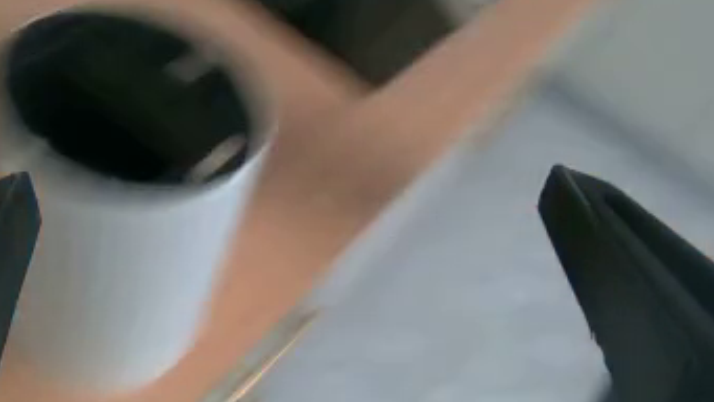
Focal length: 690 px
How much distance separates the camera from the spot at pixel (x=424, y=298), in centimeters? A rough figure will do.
172 cm
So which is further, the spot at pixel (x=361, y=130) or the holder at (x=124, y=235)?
the spot at pixel (x=361, y=130)
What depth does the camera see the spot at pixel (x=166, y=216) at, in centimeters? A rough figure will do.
32 cm
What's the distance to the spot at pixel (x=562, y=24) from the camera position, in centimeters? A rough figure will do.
112 cm
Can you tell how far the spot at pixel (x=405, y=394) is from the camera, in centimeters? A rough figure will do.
154 cm
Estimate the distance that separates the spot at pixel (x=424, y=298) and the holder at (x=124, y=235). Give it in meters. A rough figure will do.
1.45 m
